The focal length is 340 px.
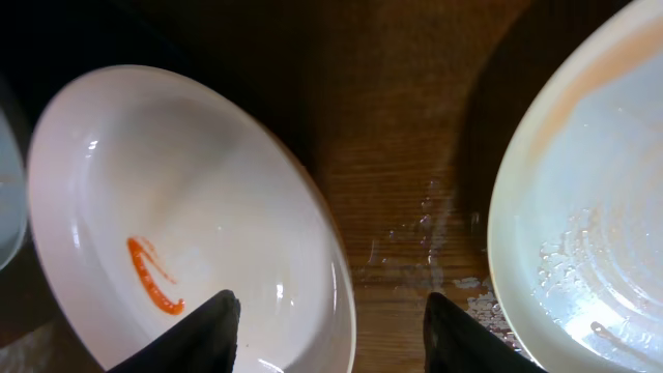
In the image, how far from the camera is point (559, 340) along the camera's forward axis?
0.15 metres

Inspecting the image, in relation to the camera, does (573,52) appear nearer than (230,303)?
No

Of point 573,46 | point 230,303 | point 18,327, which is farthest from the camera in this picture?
point 18,327

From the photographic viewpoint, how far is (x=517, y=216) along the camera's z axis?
0.14 metres

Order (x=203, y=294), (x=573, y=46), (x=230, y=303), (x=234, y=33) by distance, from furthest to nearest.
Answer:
(x=203, y=294)
(x=234, y=33)
(x=573, y=46)
(x=230, y=303)

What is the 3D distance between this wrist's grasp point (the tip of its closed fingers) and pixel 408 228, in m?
0.08

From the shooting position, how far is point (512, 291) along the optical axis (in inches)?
5.85

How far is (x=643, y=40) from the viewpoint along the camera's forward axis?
121 millimetres

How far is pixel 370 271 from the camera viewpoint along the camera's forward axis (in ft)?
0.56

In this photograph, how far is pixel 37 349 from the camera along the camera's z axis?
9.31 inches

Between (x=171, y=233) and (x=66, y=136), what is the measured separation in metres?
0.07

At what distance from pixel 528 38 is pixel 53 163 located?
0.758 feet

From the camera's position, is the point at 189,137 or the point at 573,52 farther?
the point at 189,137

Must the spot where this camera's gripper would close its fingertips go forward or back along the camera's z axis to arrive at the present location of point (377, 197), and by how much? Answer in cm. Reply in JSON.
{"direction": "forward", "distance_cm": 6.5}

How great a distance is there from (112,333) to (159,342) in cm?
17.8

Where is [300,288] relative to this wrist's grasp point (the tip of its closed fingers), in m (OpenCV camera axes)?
(-0.014, 0.018, 0.077)

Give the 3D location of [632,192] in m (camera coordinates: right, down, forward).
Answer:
(0.123, 0.003, 0.134)

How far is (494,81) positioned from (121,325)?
0.24 meters

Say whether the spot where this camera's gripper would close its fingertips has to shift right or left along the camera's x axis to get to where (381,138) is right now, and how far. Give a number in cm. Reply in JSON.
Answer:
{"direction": "right", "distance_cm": 2.4}

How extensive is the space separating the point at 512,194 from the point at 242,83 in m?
0.13

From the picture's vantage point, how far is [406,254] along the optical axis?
16.3 centimetres

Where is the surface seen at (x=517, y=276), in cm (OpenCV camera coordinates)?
(8.5, 4.1, 14.9)

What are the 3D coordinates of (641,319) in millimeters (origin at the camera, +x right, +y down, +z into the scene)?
(137, 59, 146)

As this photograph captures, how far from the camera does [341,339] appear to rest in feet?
0.53

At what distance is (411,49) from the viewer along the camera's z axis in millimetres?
143

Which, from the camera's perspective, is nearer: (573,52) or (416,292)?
(573,52)

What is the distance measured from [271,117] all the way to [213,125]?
2.7cm
